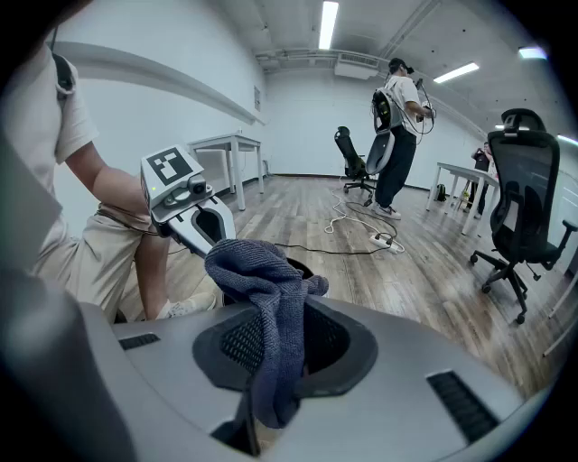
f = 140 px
From this vantage point, how far off is the point at column 360, row 131 in meters? Roughly is fine.
Answer:
approximately 2.9 m
Camera-to-point at column 303, row 200 range in meters? Roughly is fine.
Answer:
approximately 1.7 m
Work out whether the point at column 384, row 235 or the point at column 298, row 298 is the more distant one.
Answer:
the point at column 384, row 235
I want to know how far the point at column 304, row 135 is from the camera. [meters] Roughly is fine.
Answer:
approximately 3.2 m
